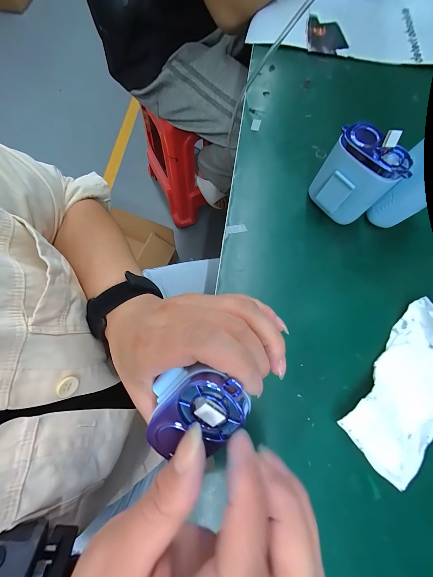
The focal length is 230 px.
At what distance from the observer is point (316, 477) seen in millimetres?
206

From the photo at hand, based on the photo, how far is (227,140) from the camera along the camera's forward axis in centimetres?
56.4

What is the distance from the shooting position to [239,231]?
269mm

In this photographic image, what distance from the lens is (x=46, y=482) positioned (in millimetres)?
151

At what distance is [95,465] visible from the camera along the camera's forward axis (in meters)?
0.192

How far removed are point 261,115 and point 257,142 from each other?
4.8cm

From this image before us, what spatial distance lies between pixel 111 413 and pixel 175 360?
5.50 inches

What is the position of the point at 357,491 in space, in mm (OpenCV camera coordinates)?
(122, 175, 206)

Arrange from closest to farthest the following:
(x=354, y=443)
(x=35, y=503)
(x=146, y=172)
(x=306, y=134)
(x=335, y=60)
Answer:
(x=35, y=503)
(x=354, y=443)
(x=306, y=134)
(x=335, y=60)
(x=146, y=172)

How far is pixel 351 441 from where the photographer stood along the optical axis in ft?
0.694

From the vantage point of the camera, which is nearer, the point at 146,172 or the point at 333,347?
the point at 333,347

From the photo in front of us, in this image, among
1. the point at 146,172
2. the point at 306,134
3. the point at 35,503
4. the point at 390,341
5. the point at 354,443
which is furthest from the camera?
the point at 146,172

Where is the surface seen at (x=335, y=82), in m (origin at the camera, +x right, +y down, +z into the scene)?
(0.179, -0.311, 0.340)

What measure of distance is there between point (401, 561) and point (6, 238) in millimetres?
395

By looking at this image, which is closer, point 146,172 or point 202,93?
point 202,93

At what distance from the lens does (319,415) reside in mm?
219

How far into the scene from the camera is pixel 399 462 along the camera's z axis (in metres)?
0.205

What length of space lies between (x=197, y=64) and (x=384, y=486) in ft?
2.415

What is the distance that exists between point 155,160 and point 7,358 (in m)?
1.130

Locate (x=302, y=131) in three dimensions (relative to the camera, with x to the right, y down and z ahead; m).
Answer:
(0.121, -0.221, 0.318)

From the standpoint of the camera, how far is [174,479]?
10.1 centimetres

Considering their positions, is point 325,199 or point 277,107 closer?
point 325,199

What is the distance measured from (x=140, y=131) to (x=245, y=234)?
1.324 metres
